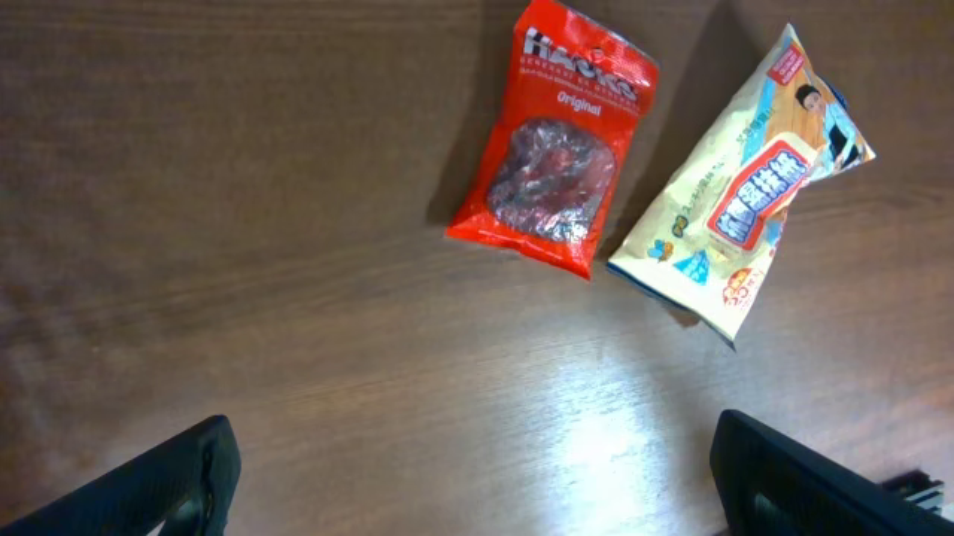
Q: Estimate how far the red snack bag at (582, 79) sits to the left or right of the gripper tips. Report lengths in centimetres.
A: Should be 6.7 centimetres to the right.
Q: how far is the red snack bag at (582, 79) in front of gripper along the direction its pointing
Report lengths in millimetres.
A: Looks like 263 millimetres.
